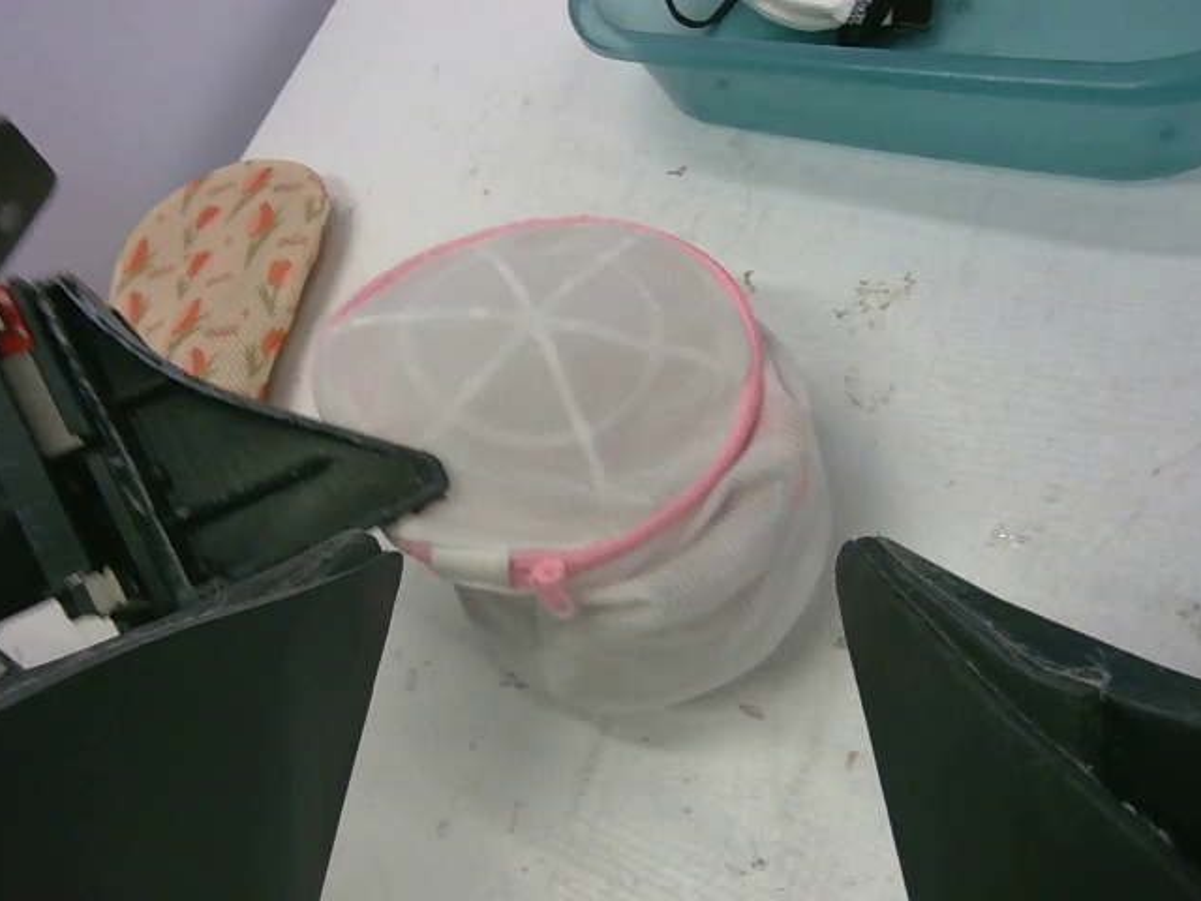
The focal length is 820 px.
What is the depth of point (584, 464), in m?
0.27
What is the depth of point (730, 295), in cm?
29.2
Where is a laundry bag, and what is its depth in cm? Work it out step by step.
Location: (554, 355)
Opposite edges: (472, 237), (720, 683)
Size in the image = sqrt((720 - 472)^2 + (683 - 237)^2) = 510 px
Actual size: about 18.9 cm
Depth = focal length * actual size / size in the image = 820 * 18.9 / 510 = 30.4 cm
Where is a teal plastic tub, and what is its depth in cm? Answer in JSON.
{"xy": [1100, 89], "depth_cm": 27.5}
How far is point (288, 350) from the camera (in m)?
0.56
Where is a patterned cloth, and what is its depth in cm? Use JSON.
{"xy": [222, 244], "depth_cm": 56.4}
